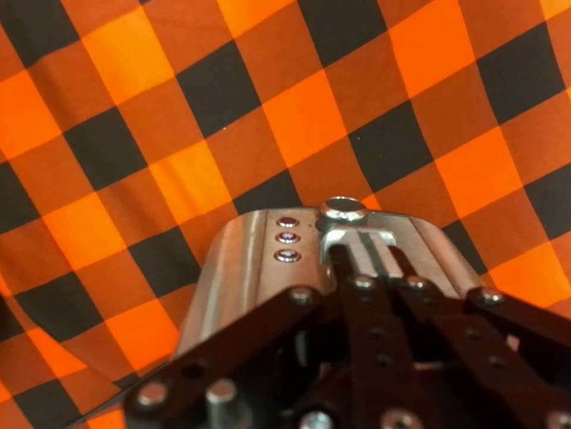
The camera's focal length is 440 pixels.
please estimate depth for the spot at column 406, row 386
80 mm
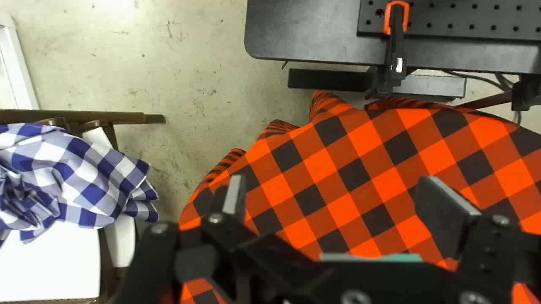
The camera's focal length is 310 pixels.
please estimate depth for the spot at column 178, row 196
1409 mm
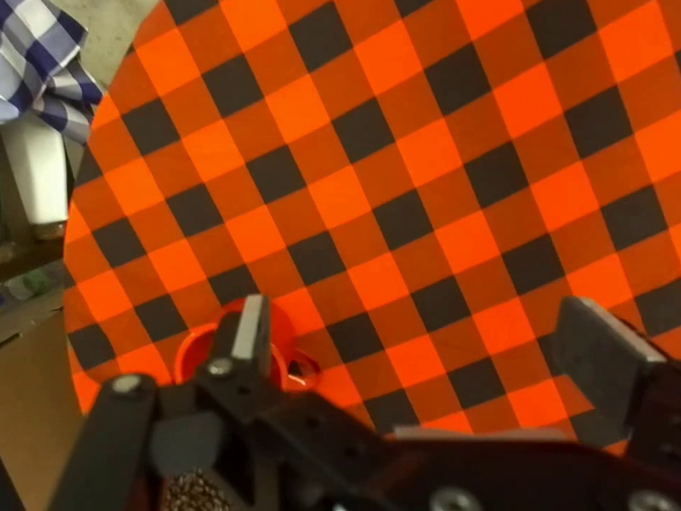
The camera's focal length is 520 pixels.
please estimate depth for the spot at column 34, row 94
707 mm
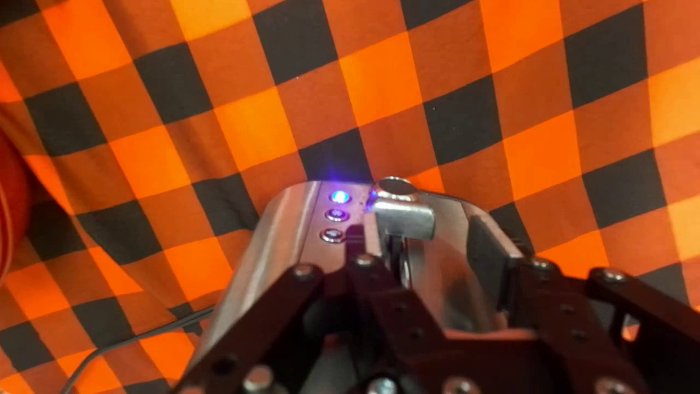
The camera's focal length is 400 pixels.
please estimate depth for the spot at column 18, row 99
247 mm
